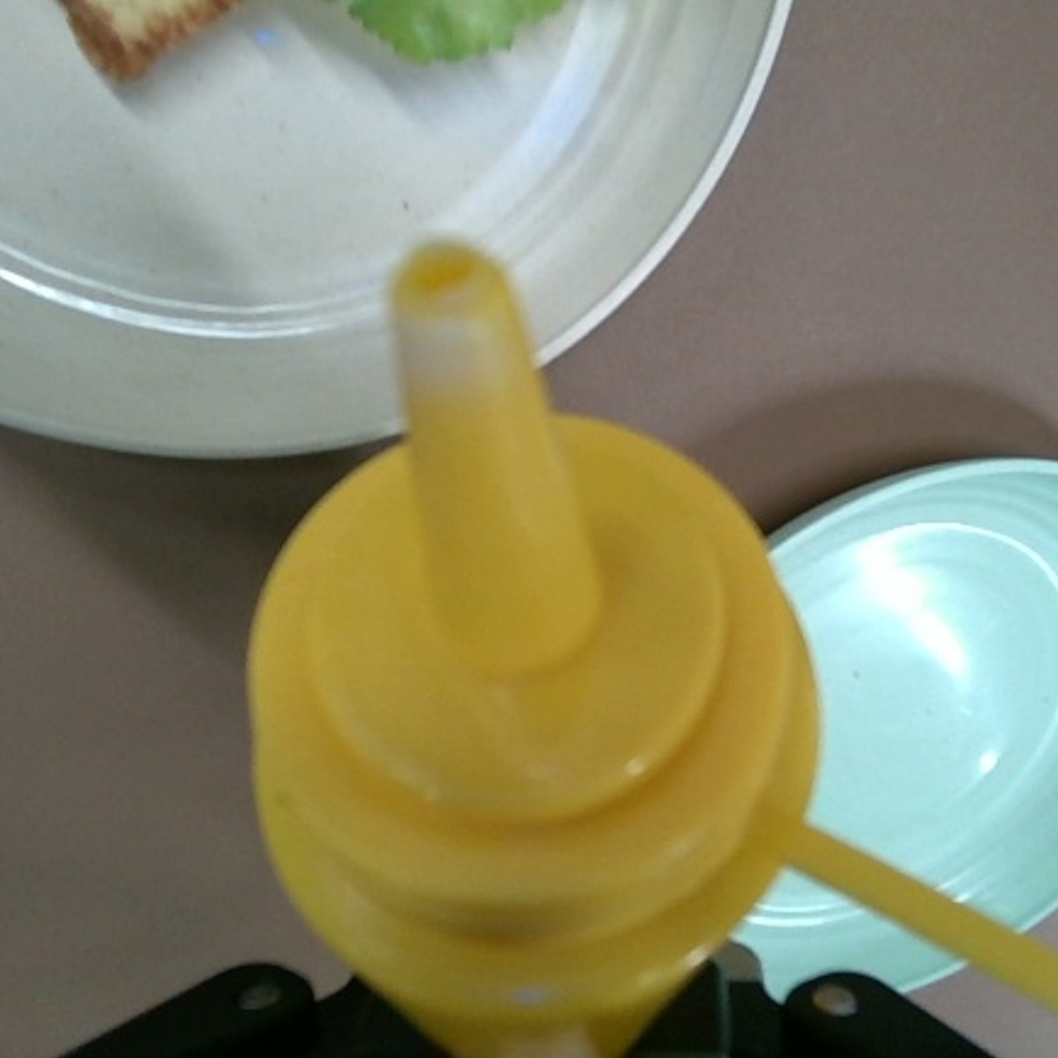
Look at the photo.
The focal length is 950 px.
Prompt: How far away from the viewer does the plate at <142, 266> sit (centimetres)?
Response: 17.4 centimetres

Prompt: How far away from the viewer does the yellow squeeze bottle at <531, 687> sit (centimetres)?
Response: 9.8 centimetres

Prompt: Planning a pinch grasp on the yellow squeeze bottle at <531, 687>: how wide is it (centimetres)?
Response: 6.6 centimetres

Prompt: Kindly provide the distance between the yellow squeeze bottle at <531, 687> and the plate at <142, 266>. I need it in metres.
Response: 0.131 metres

